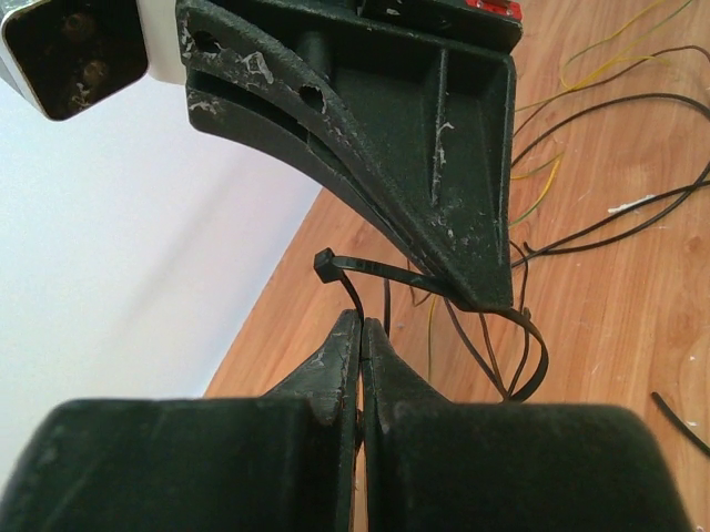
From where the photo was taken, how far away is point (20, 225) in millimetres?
407

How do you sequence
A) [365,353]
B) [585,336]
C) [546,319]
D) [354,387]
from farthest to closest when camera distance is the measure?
[546,319] → [585,336] → [365,353] → [354,387]

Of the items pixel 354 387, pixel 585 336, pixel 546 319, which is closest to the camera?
pixel 354 387

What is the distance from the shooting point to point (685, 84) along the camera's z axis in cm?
28.3

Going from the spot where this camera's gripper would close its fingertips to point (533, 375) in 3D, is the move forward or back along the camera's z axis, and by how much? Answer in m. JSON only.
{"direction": "forward", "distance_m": 0.087}

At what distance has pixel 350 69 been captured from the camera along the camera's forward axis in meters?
0.13

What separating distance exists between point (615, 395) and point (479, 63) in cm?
16.4

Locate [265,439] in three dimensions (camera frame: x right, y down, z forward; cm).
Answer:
(-0.7, 1.3, 3.2)

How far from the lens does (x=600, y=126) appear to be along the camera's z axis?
313 mm

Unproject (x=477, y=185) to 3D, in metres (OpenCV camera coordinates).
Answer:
(0.036, -0.026, 0.133)

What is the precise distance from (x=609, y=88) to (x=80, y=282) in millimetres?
513

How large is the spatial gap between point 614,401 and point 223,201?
473mm

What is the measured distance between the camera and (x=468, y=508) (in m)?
0.03

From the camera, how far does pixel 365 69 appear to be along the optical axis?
135 mm

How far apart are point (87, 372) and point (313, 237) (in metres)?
0.28

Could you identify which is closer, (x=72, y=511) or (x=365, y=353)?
(x=72, y=511)

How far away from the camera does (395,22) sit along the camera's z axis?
0.13m

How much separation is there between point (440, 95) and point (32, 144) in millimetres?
456

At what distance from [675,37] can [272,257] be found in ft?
1.52

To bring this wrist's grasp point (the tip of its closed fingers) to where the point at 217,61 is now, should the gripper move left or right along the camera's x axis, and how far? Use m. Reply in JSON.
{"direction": "left", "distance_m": 0.040}

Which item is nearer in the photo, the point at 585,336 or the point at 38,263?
the point at 585,336

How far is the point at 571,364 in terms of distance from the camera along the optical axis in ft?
0.74

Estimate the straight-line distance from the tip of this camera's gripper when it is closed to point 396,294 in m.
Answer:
0.21

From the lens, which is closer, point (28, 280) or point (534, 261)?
point (534, 261)

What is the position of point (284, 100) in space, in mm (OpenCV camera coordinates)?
(-23, -50, 126)

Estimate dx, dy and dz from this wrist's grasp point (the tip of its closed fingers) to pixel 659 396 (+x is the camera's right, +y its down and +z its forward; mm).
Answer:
(132, 37, 40)

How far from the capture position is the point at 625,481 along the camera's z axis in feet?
0.10
